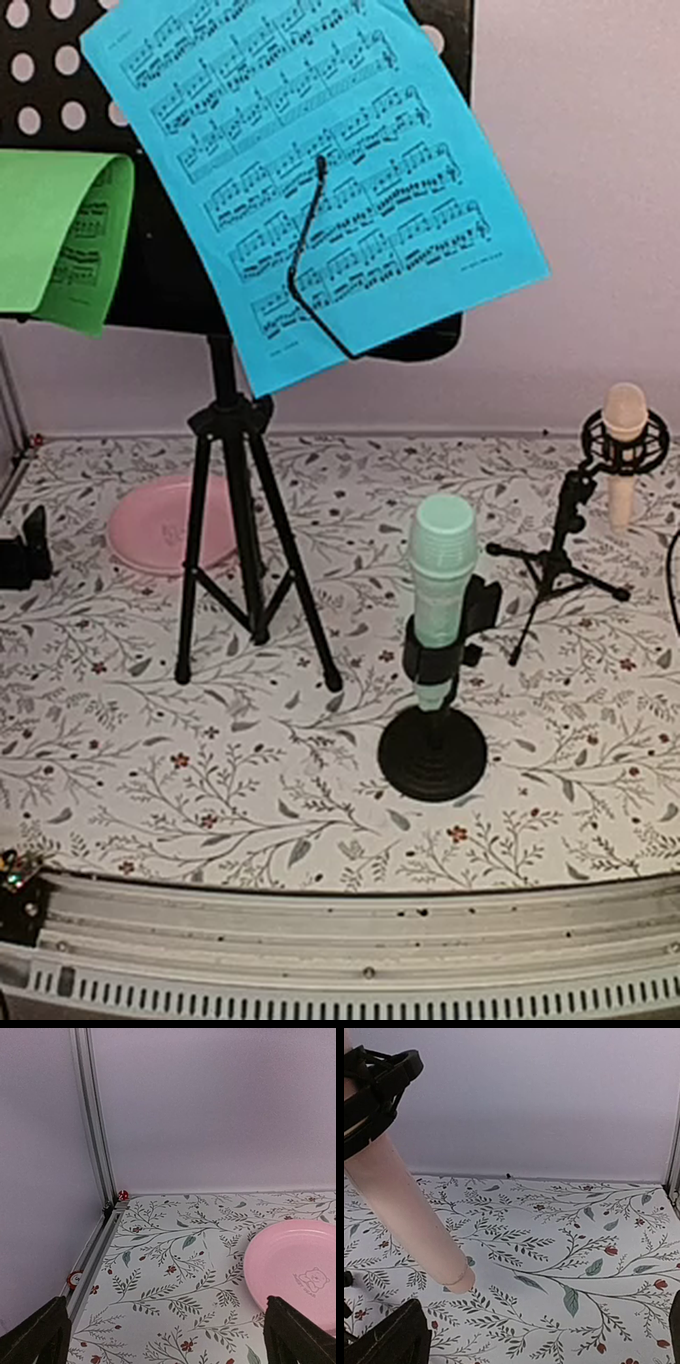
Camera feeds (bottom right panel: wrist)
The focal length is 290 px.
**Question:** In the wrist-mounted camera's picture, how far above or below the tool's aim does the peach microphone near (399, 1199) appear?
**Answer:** up by 0.008m

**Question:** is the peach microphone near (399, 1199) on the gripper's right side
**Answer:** no

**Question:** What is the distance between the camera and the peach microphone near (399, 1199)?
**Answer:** around 0.148m

